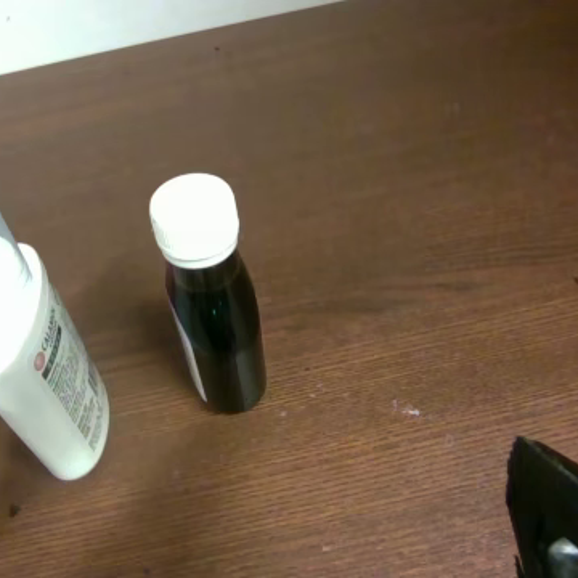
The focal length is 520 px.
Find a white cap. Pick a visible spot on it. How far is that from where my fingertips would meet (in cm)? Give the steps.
Where the fingertips would meet: pixel (214, 478), depth ~ 9.5 cm
White cap: pixel (193, 209), depth ~ 17.8 cm
Ahead = object depth - fingertip depth = 17.8 - 9.5 = 8.3 cm
Right of the fingertips ~ -0.7 cm
Down from the fingertips ~ -6.1 cm
Total distance = sqrt(ahead**2 + right**2 + down**2) = sqrt(8.3**2 + (-0.7)**2 + (-6.1)**2) = 10.3 cm
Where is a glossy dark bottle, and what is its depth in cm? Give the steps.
Position in the image: (211, 291)
Edges: (183, 343), (258, 325)
Size in the image = sqrt((258 - 183)**2 + (343 - 325)**2) = 77 px
Real size ~ 3.1 cm
Depth = focal length * real size / size in the image = 520 * 3.1 / 77 = 20.9 cm
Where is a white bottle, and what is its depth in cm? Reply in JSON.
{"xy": [18, 347], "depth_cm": 16.8}
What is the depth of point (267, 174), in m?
0.373
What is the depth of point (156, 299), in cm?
30.5
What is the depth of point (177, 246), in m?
0.179
